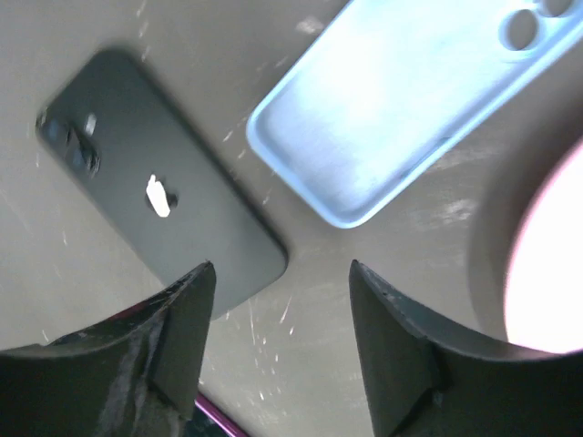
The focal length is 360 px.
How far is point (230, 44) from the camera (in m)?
0.171
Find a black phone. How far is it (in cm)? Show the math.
Pixel: (116, 132)
Endpoints: (72, 80), (250, 295)
Span in the image = √((250 - 72)² + (295 - 80)²) = 279 px
Real span ≈ 14.6 cm
Depth = focal length · real span / span in the image = 360 · 14.6 / 279 = 18.8 cm
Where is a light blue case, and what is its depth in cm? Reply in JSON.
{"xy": [402, 76], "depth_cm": 16.5}
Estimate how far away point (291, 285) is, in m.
0.206
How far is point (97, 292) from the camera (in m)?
0.225
